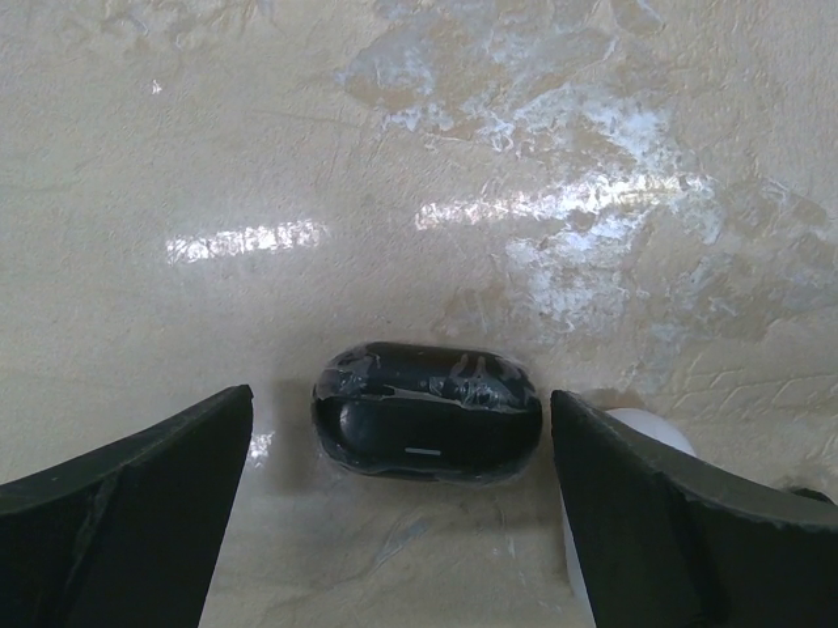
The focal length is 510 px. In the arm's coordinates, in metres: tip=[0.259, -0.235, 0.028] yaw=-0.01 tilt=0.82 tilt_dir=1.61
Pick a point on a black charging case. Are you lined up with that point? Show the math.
Black charging case: pixel (428, 427)
Going straight down, the gripper lands at: (399, 402)
Error right in the picture: about 0.009 m
Error up in the picture: about -0.005 m
Picture right, in the arm's axes = (cos(yaw), sin(yaw)) = (cos(-0.01), sin(-0.01)) = (1.000, -0.010)
Picture up, in the arm's axes = (-sin(yaw), cos(yaw)) = (0.010, 1.000)
Move = error right * picture right + error up * picture up = 0.009 * (1.000, -0.010) + (-0.005) * (0.010, 1.000) = (0.009, -0.005) m
Goal = tip + move = (0.259, -0.235) + (0.009, -0.005) = (0.268, -0.240) m
Distance to move = sqrt(0.009^2 + (-0.005)^2) = 0.010 m
Lined up (within 0.02 m)? 0.010 < 0.02, so yes
